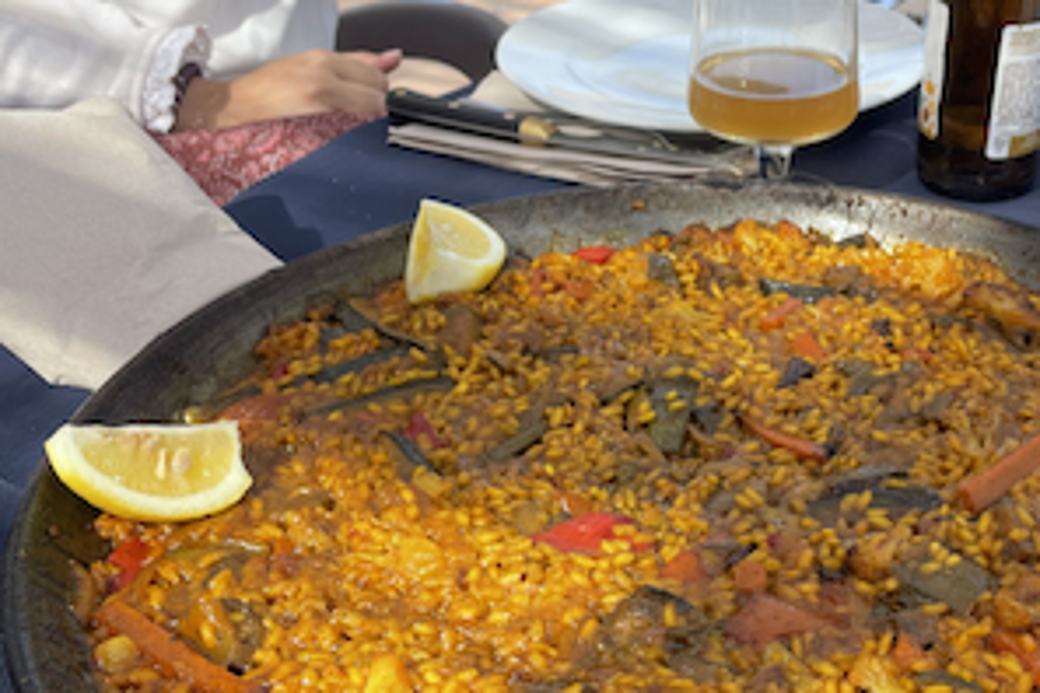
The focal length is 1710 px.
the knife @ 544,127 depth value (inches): 34.1
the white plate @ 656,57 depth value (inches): 38.3
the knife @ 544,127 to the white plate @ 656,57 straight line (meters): 0.135
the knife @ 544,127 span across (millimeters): 16
